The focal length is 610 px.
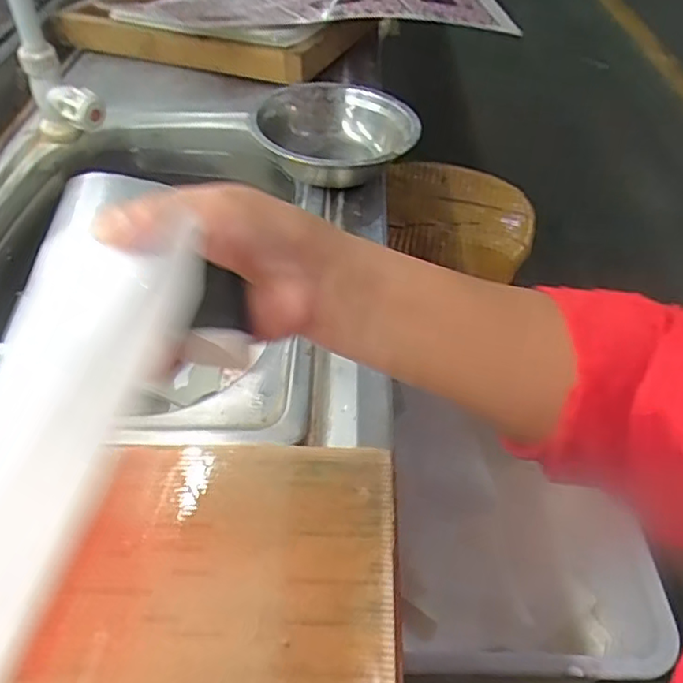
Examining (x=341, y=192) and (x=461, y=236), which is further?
(x=461, y=236)

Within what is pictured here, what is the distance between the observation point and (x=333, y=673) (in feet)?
0.967

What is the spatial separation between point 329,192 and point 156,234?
1.164ft

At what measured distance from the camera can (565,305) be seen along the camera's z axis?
32.6 centimetres

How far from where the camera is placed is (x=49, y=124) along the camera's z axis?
2.267ft

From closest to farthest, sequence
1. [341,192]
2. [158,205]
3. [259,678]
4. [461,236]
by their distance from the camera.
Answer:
[158,205], [259,678], [341,192], [461,236]

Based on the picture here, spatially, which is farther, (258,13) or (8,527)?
(258,13)

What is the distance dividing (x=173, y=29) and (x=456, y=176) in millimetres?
545

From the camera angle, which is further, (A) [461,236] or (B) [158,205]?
(A) [461,236]

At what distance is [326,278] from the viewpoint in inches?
11.40

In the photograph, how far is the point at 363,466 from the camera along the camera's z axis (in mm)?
372

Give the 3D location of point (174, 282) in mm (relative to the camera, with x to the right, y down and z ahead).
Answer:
(-75, -26, 272)

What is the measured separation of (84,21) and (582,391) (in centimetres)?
88.7

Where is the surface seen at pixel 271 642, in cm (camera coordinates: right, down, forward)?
(-3.5, 15.2, 30.6)

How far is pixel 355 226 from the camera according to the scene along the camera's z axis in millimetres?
567

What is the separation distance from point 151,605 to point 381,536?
12.8cm

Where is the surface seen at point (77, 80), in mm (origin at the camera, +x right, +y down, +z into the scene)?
(-379, -375, 870)

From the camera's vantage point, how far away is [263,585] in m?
0.326

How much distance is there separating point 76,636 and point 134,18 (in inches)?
31.97

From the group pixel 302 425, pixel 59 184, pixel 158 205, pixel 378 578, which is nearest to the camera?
pixel 158 205

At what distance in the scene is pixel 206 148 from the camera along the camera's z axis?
2.440 ft

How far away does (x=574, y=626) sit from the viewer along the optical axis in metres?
0.805
